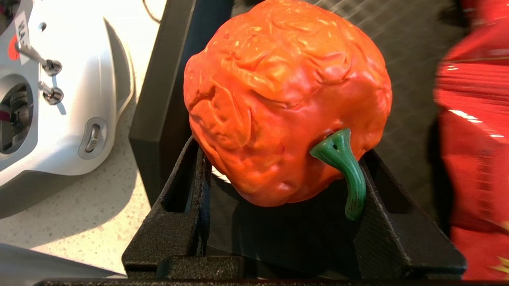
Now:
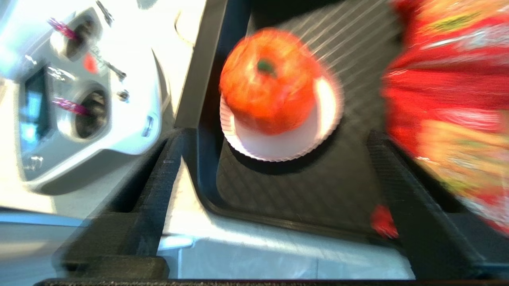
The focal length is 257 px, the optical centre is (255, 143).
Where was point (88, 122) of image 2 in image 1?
[15, 131]
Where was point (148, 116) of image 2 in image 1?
[94, 124]
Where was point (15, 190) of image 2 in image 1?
out of view
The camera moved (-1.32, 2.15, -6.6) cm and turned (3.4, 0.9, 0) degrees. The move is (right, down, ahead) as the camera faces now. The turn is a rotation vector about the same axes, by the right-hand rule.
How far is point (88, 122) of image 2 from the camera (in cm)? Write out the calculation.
Match in image 1: (15, 131)
Lens distortion: small
With the camera's turn undone = (15, 131) rotated by (-3.4, -0.9, 0) degrees = (8, 146)
Disparity in x = 8 - 88 = -80 px
Pixels from centre = 8 - 255 = -247 px
Depth = (focal length * move right - pixels from centre * move ahead) / disparity = (257 * (-1.32) - (-247) * (-6.6)) / (-80) = (-339.24 - 1630.2) / (-80) = -1969.44 / (-80) = 24.6 cm
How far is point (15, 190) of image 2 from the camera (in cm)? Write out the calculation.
Match in image 1: out of view, so can't triangulate
Depth ~ 30.8 cm
